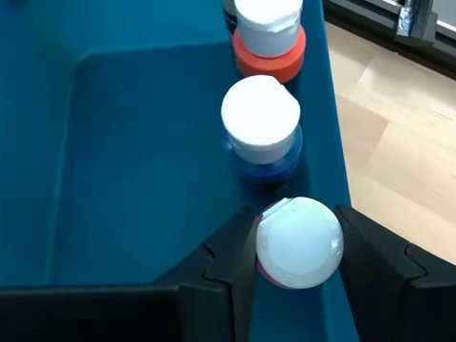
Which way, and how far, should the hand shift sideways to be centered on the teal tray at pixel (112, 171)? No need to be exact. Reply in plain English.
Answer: The left-right offset of the teal tray at pixel (112, 171) with respect to the end effector is 12 centimetres left.
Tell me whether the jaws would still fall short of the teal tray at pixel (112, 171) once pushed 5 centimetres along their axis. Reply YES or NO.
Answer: YES
